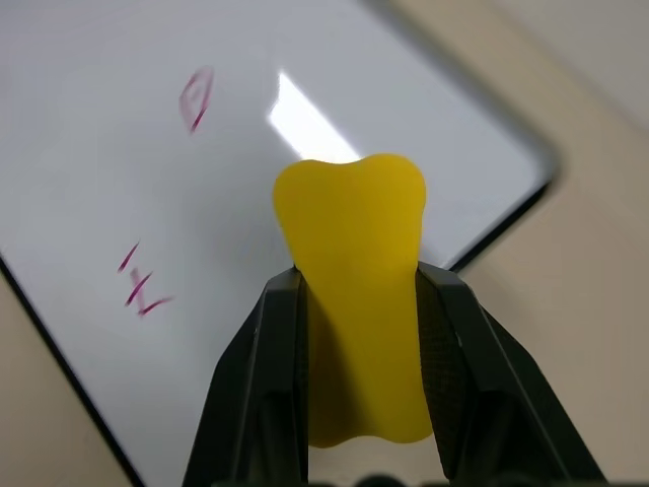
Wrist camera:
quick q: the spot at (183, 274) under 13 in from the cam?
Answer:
yes
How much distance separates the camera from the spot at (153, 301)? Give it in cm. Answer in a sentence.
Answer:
The spot at (153, 301) appears at a camera distance of 18.3 cm.
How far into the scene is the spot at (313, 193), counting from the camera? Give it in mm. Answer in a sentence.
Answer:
The spot at (313, 193) lies at roughly 95 mm from the camera.
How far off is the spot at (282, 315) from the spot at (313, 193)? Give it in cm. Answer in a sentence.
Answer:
The real-world distance between the spot at (313, 193) and the spot at (282, 315) is approximately 3.3 cm.
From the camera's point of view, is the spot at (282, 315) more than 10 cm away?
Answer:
no
